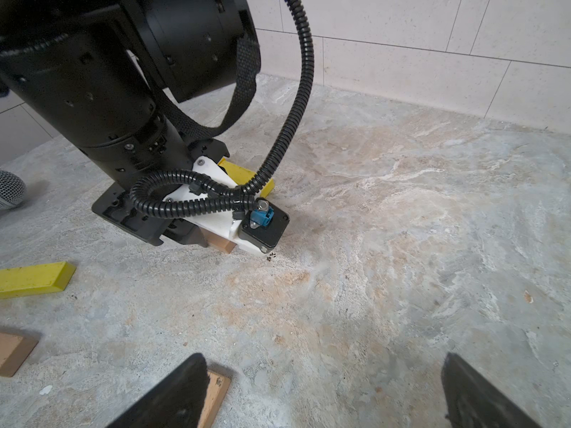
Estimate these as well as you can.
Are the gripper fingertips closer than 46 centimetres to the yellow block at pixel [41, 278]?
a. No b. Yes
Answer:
b
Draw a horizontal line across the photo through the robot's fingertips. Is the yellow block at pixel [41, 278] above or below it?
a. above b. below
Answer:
a
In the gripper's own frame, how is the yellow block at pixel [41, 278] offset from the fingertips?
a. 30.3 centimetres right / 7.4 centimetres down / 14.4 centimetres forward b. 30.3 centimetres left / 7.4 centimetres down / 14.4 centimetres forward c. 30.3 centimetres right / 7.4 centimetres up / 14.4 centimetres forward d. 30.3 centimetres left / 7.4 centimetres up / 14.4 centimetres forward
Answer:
b
